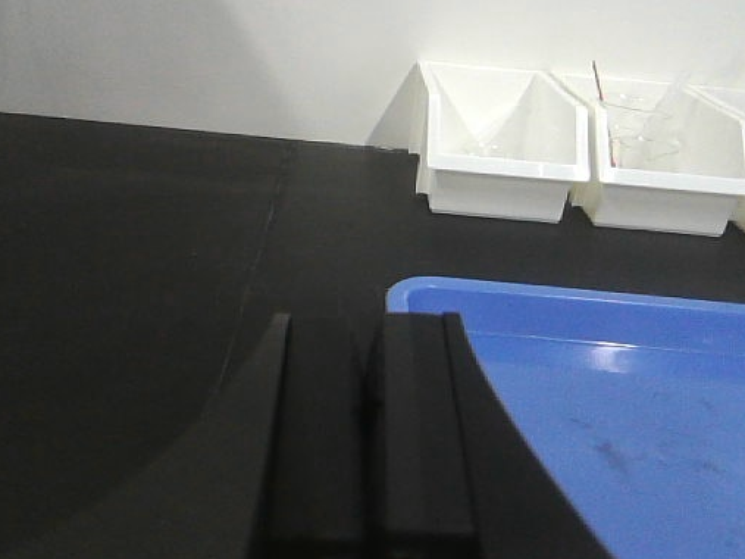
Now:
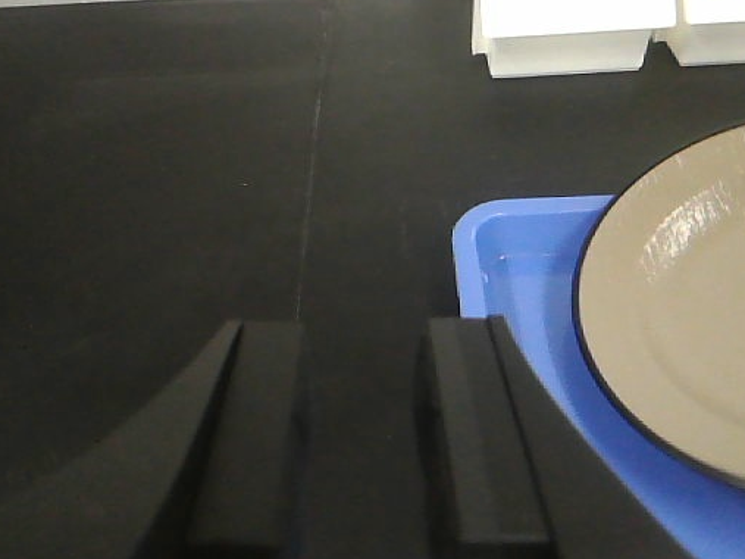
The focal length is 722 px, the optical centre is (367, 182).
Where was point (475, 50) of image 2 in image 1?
[418, 190]
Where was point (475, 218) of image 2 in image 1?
[408, 285]
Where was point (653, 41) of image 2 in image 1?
[570, 202]
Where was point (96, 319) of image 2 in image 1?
[28, 334]
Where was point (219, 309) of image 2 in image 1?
[154, 340]
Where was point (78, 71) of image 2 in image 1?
[49, 161]
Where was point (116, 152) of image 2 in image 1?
[74, 219]
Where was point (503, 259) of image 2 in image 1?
hidden
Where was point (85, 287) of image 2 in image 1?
[23, 309]
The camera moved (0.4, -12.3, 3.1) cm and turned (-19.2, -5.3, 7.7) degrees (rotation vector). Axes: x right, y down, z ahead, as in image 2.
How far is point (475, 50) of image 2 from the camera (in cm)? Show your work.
Match in image 1: (418, 190)
Lens distortion: small
With the camera's turn undone = (418, 190) rotated by (19.2, 5.3, -7.7) degrees = (475, -74)
Parallax in y = -74 − 50 = -124 px
Pixels from centre = -74 − 182 = -256 px
Depth = (focal length × move down − pixels from centre × move ahead) ÷ parallax = (722 × (-12.3) − (-256) × 3.1) ÷ (-124) = (-8880.6 − (-793.6)) ÷ (-124) = -8087 ÷ (-124) = 65.2 cm
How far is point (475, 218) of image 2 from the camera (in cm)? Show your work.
Match in image 1: (408, 285)
Lens distortion: small
With the camera's turn undone = (408, 285) rotated by (19.2, 5.3, -7.7) degrees = (474, 30)
Parallax in y = 30 − 218 = -188 px
Pixels from centre = 30 − 182 = -152 px
Depth = (focal length × move down − pixels from centre × move ahead) ÷ parallax = (722 × (-12.3) − (-152) × 3.1) ÷ (-188) = (-8880.6 − (-471.2)) ÷ (-188) = -8409.4 ÷ (-188) = 44.7 cm
